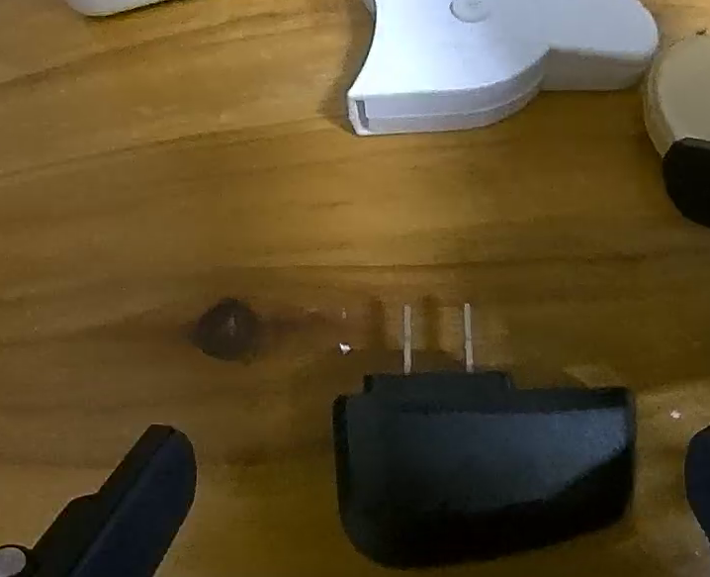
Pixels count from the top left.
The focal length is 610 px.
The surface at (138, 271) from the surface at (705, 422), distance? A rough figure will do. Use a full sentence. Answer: A string stretched from the surface at (138, 271) to the surface at (705, 422) would measure 15 cm.
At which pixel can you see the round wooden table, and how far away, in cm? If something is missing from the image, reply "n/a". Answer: (134, 213), 16 cm
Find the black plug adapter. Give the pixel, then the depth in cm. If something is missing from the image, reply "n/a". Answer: (483, 470), 11 cm
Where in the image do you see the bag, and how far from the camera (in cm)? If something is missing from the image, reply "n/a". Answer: n/a
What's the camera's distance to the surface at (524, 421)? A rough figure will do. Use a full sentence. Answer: The range from the camera to the surface at (524, 421) is 11 cm.
